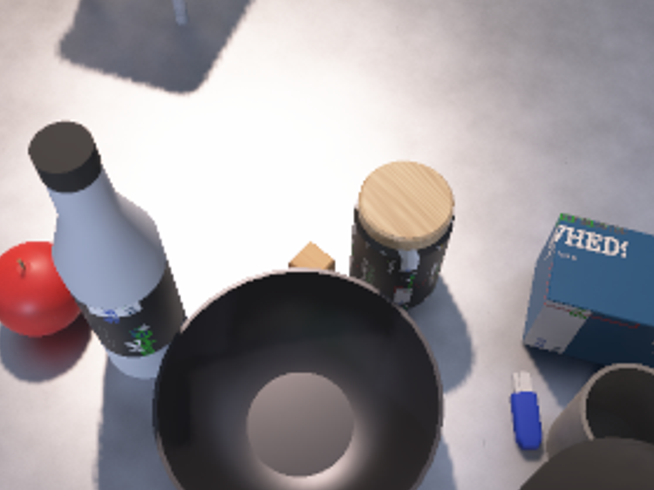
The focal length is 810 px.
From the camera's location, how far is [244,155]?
65.8cm

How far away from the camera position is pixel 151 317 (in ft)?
1.61

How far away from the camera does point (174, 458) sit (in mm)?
496

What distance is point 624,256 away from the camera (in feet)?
1.75

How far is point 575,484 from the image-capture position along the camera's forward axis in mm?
282

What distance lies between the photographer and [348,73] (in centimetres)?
70.2

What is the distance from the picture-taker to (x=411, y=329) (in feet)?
1.73

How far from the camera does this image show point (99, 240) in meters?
0.42
